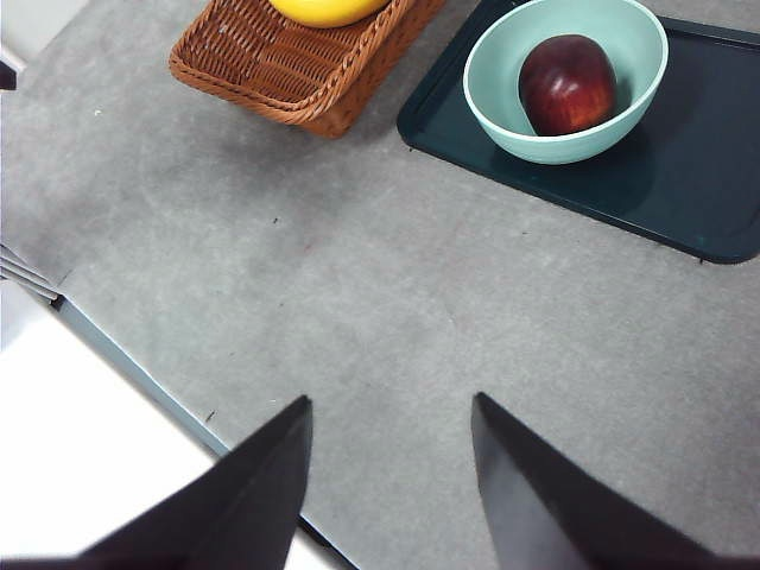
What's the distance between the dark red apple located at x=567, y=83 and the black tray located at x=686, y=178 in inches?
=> Looks like 3.7 inches.
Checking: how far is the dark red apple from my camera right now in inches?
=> I'd say 12.8 inches.
